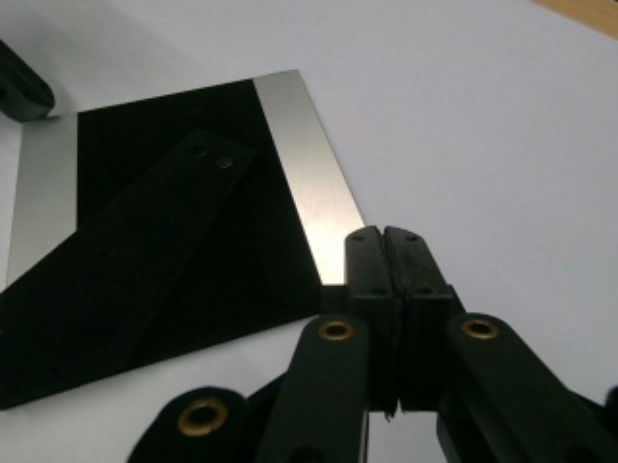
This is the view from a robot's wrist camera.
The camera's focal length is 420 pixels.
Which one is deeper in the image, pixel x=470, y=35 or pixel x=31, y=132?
pixel x=470, y=35

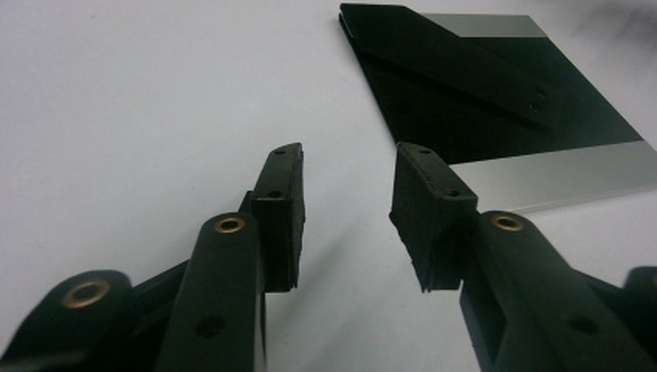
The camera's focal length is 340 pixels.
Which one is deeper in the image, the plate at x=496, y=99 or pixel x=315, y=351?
plate at x=496, y=99

